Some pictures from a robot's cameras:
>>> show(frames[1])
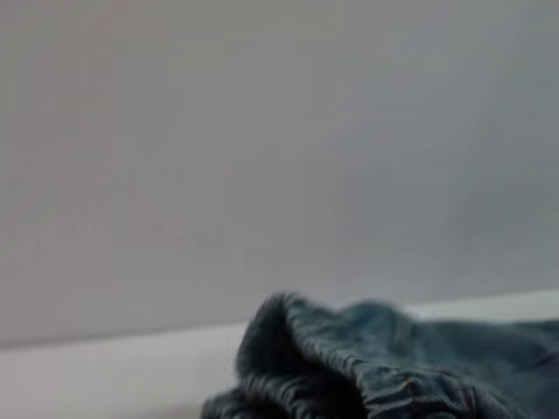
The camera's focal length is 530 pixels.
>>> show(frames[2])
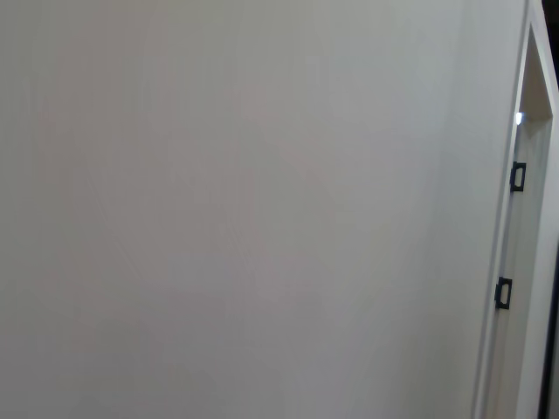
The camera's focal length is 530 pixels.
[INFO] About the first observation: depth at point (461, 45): 388 millimetres
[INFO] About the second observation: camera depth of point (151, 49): 400 millimetres
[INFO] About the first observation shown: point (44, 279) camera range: 354 millimetres
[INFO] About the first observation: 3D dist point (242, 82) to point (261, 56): 20 millimetres
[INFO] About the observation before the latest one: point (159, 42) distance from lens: 310 millimetres
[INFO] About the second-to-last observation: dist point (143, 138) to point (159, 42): 61 millimetres
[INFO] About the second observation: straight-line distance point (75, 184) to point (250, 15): 244 millimetres
